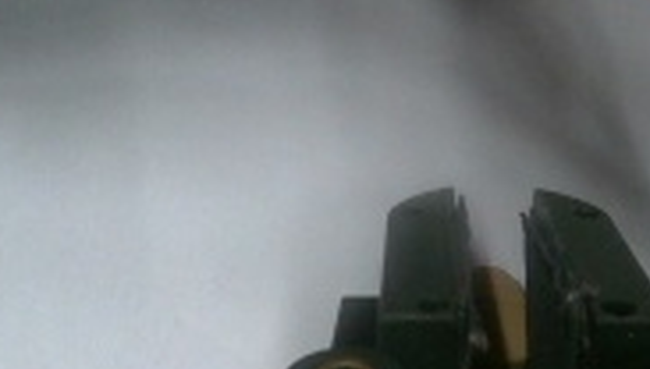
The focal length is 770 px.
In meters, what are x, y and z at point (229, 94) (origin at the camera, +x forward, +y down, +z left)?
(0.131, -0.015, 0.015)

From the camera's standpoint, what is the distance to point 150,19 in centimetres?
13.8

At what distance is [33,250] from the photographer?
0.395 ft

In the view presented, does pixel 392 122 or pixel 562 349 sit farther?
pixel 392 122

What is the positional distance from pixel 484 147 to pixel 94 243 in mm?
63

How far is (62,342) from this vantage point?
114 mm

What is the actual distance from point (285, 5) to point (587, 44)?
0.175ft

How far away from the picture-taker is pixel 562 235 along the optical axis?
8.3cm

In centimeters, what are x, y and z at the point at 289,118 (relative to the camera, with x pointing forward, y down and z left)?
(12.8, -1.1, 0.5)

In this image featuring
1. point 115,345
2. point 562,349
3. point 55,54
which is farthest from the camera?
point 55,54

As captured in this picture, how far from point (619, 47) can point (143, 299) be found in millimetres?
90

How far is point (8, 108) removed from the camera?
0.131 meters

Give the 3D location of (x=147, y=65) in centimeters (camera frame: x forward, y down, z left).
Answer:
(13.4, -2.0, 2.9)

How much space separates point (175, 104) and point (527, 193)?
5.9 cm

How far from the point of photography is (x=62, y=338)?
114mm

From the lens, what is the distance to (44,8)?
140 mm

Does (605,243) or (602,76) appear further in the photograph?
(602,76)

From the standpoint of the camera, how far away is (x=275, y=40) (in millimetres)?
135

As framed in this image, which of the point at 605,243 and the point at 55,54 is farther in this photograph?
the point at 55,54

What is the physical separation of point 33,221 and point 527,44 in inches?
3.36

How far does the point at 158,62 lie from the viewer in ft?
0.440

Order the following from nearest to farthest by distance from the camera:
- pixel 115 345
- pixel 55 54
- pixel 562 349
pixel 562 349
pixel 115 345
pixel 55 54
